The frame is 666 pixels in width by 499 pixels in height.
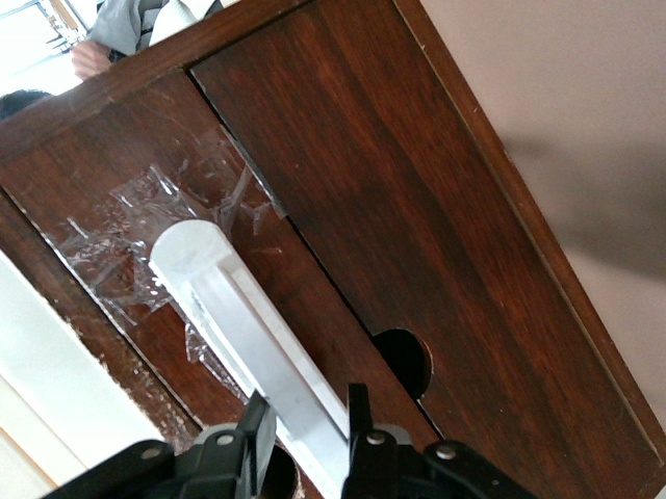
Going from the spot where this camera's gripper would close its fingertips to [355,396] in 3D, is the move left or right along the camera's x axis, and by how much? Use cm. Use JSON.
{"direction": "right", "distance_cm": 1.9}

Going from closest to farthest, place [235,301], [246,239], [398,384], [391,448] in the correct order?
[391,448] < [235,301] < [246,239] < [398,384]

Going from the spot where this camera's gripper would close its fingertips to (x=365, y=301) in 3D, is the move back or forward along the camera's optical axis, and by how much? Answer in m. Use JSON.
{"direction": "forward", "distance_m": 0.030}

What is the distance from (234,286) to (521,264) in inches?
6.29

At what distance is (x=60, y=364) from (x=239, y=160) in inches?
5.06

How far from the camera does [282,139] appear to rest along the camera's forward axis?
17.9cm

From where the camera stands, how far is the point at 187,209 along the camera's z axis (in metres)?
0.165

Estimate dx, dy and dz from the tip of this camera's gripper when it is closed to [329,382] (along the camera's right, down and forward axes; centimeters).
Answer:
(0.9, 0.7, 2.3)

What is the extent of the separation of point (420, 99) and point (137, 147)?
13.3cm

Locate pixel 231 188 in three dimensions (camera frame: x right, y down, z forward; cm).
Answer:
(-4.4, -2.8, 17.1)

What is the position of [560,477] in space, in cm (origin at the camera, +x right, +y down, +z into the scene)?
(13.0, 12.9, 23.2)

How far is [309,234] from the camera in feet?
0.605

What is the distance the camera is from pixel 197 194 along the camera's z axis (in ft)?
0.545

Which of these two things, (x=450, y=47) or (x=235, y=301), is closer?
(x=235, y=301)

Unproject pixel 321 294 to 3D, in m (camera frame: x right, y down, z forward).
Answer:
(-0.007, 0.018, 0.186)

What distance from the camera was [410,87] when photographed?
0.654ft

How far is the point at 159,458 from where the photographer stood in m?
0.103

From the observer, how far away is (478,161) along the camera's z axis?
0.216m

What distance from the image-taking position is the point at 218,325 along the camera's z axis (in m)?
0.144

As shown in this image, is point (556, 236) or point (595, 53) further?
point (556, 236)

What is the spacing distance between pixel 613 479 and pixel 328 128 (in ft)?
0.872

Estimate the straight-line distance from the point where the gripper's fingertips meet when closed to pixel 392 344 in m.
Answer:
0.055

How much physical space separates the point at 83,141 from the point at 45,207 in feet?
0.093

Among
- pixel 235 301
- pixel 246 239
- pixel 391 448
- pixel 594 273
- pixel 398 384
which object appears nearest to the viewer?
pixel 391 448

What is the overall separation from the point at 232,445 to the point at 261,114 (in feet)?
0.428

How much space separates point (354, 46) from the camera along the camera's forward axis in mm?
187

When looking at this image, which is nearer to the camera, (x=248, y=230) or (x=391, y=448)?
(x=391, y=448)
